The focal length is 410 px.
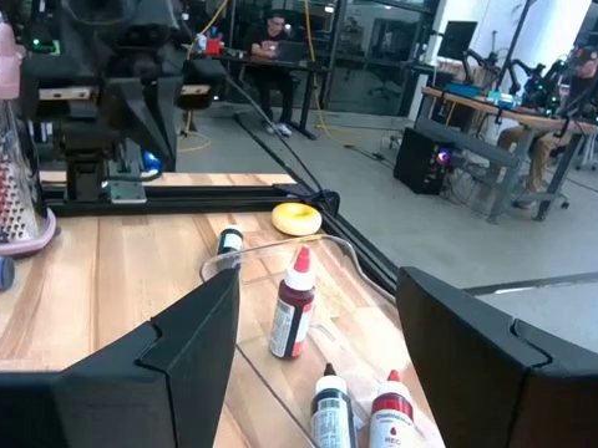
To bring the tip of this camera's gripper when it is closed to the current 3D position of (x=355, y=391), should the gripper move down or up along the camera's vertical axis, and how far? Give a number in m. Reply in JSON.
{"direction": "down", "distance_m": 0.143}

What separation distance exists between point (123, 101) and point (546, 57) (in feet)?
15.684

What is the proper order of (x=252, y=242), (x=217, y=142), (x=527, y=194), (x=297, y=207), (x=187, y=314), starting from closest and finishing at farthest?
(x=187, y=314), (x=252, y=242), (x=297, y=207), (x=527, y=194), (x=217, y=142)

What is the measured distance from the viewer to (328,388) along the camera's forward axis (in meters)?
0.348

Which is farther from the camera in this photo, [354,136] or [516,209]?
[354,136]

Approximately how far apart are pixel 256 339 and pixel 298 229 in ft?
0.816

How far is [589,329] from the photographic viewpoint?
2176 millimetres

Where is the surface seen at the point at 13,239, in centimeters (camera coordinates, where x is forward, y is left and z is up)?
(47.0, 34.0, -1.8)

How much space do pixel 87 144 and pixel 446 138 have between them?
11.228 ft

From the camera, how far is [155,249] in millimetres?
556

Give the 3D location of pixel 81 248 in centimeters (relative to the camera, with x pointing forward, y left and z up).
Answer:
(52.9, 28.8, -3.2)

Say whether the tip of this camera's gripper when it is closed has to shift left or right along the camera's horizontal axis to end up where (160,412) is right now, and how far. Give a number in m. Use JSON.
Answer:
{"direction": "left", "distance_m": 0.027}

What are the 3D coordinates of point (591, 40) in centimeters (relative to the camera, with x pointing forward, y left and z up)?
(421.2, -300.4, 189.1)

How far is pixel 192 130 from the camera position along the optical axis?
4221mm

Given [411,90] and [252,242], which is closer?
[252,242]

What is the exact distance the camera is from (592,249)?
317.3cm

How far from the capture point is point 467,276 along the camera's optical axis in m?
2.477

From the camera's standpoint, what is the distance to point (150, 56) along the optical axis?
368 mm

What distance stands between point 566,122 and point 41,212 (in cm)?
353.3

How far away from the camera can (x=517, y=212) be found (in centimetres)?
367.2

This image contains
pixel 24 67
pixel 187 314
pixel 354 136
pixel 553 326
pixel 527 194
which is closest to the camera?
pixel 187 314

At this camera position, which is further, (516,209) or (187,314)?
(516,209)

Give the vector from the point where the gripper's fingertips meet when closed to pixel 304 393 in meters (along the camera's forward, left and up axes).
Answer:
(0.270, 0.003, -0.140)

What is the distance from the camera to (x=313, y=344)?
43.9 cm

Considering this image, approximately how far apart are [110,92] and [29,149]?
7.67 inches

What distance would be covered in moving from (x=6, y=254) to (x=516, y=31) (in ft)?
14.861

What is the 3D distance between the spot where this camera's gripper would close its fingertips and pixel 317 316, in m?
0.384
